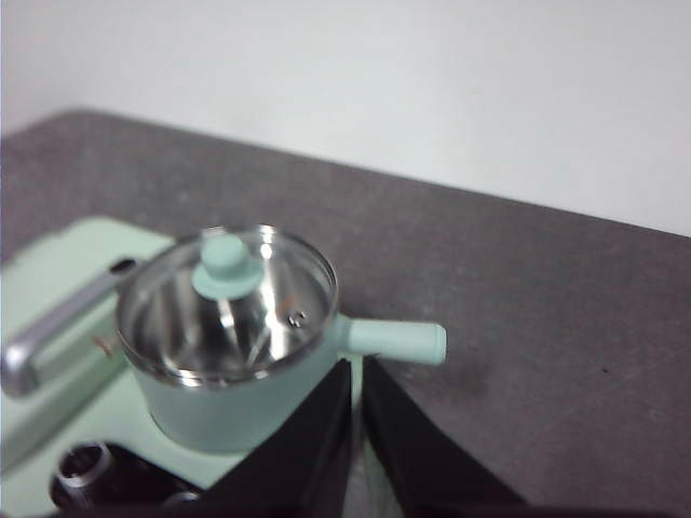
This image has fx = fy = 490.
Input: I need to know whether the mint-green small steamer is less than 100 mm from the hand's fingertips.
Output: No
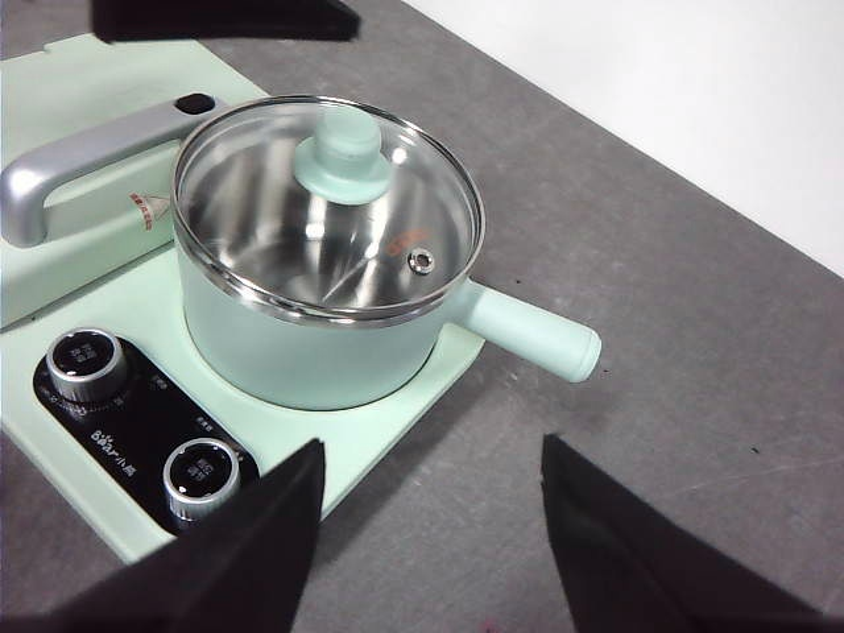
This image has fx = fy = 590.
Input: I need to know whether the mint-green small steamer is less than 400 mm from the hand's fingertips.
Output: Yes
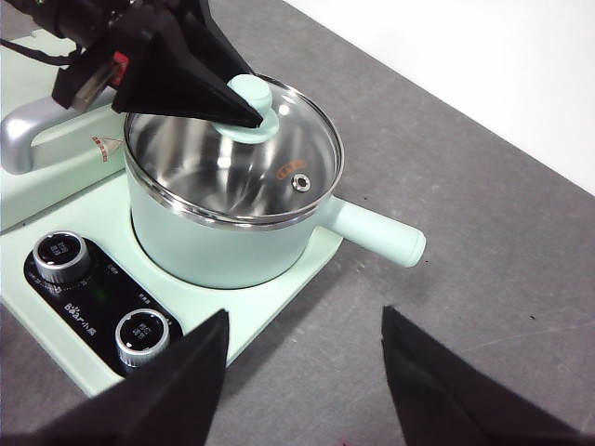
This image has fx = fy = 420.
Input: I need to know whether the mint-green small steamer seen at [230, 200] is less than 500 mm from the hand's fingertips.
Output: Yes
